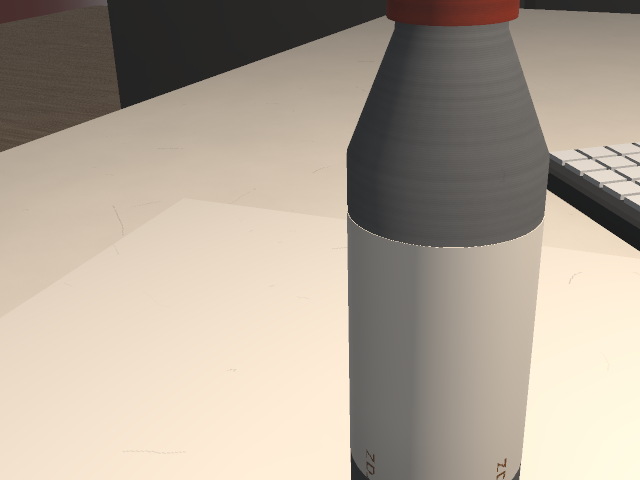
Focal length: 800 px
The surface at (519,46) nearer to the lens than the surface at (451,321)? Return JSON. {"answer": false}
Depth reading at the surface at (386,70), in cm? Return JSON. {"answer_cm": 18.4}
Camera-wise, the surface at (427,224) or the surface at (366,385), which is closer? Return JSON. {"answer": "surface at (427,224)"}
Checking: how far is the surface at (202,2) from my camera right now, in cm? Return JSON. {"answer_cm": 143.9}
Let me know whether the surface at (510,166) is farther from the camera than 40 cm. Return JSON. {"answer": false}
What is the direct line distance between the surface at (451,321) and the surface at (366,385), in cm? Return JSON. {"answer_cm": 3.3}
